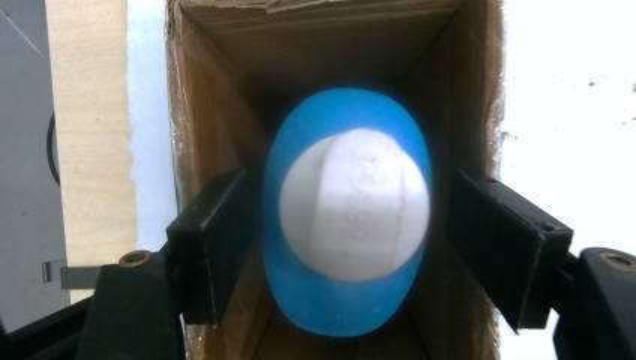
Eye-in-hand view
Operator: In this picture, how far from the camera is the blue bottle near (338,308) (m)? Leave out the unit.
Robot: 0.097
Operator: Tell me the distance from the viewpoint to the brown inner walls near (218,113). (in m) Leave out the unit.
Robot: 0.125
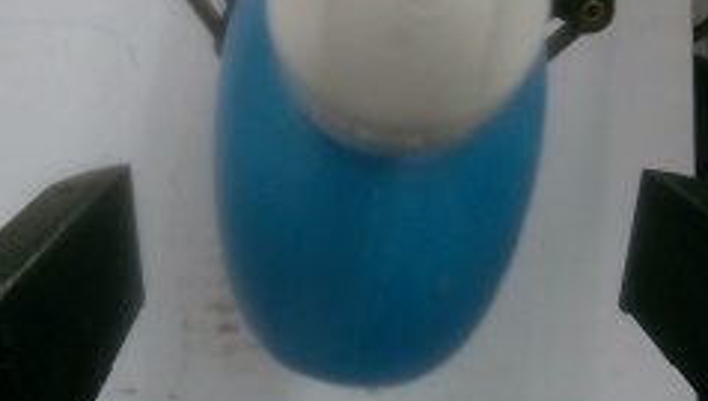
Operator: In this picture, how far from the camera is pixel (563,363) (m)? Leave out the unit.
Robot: 0.336
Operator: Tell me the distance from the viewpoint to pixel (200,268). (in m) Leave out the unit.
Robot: 0.339
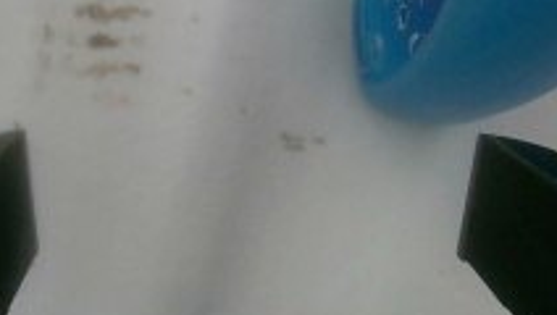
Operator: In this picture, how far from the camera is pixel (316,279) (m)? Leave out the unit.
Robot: 0.212
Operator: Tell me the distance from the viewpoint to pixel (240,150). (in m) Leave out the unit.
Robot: 0.211
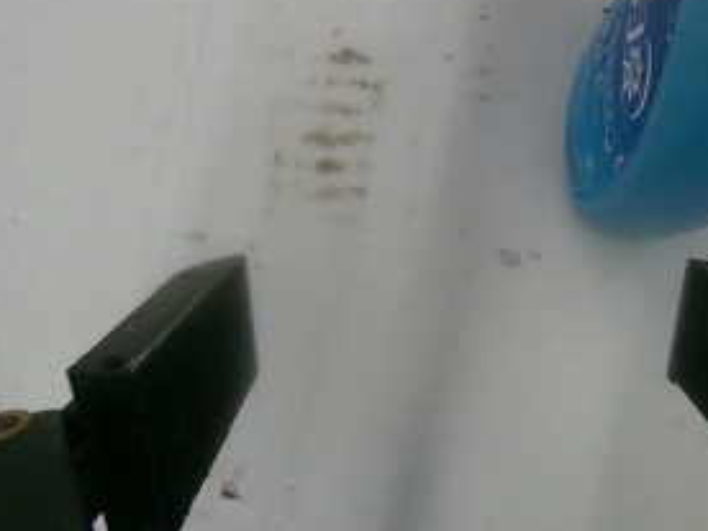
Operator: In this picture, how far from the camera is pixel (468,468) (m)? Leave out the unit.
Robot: 0.211
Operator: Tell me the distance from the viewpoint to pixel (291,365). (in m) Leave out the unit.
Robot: 0.224
